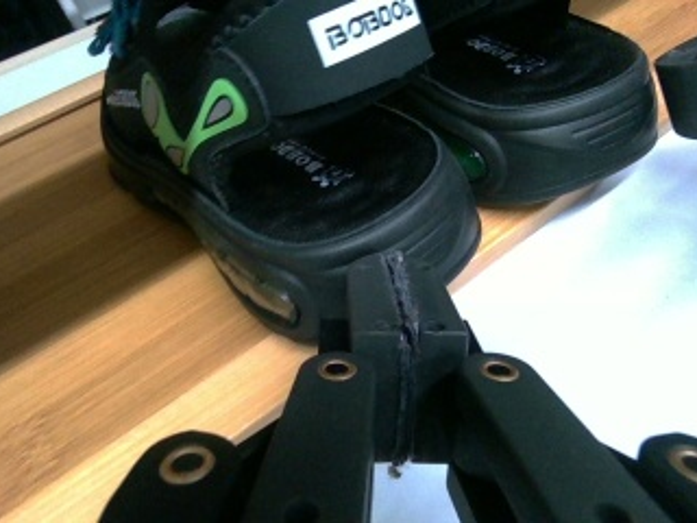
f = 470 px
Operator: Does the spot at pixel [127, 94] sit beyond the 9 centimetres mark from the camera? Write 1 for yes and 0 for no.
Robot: 1
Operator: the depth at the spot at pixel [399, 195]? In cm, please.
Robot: Around 10 centimetres.
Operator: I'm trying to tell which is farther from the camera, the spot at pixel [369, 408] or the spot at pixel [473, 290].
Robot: The spot at pixel [473, 290].
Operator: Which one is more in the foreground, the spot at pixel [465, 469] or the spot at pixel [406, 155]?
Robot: The spot at pixel [465, 469].
